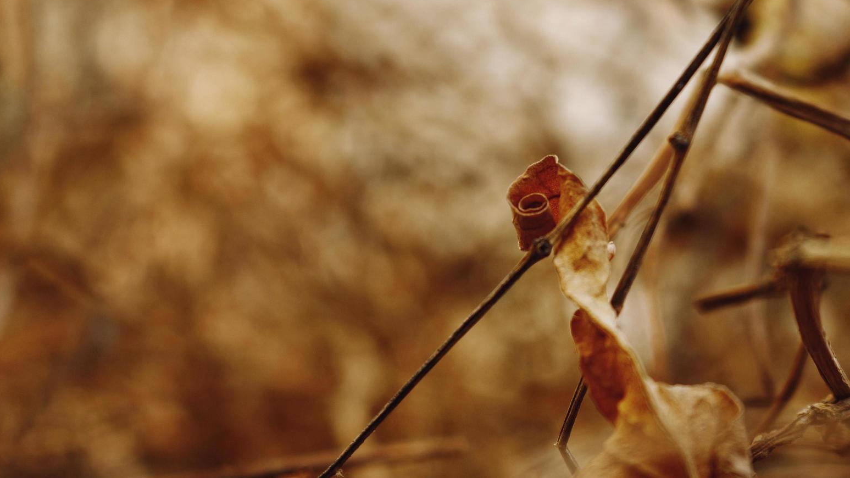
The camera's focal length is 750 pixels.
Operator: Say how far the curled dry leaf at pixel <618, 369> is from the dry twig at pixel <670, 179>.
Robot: Estimated: 1.3 inches.
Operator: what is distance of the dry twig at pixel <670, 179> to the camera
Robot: Estimated at 4.7 inches.
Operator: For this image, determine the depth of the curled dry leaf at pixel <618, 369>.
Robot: Looks like 4.3 inches.
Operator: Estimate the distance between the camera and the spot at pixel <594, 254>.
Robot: Roughly 4.6 inches from the viewpoint.
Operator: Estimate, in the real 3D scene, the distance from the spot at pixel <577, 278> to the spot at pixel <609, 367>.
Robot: Around 0.5 inches, point to point.
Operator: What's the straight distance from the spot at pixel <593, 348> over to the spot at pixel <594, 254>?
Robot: Straight line: 0.6 inches.
